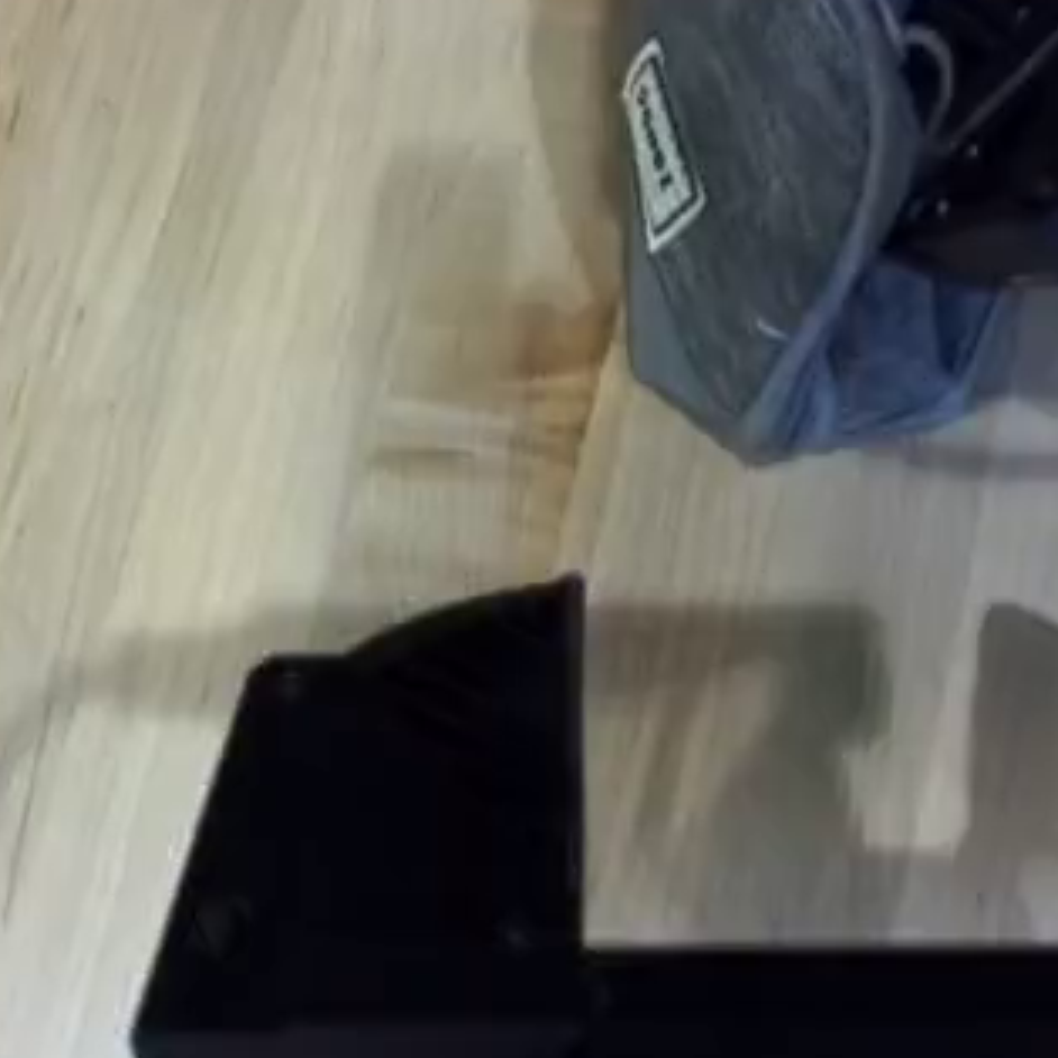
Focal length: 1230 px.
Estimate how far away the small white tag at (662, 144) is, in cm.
25.5
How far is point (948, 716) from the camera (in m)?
0.272
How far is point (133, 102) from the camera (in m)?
0.284
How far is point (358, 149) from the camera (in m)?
0.285
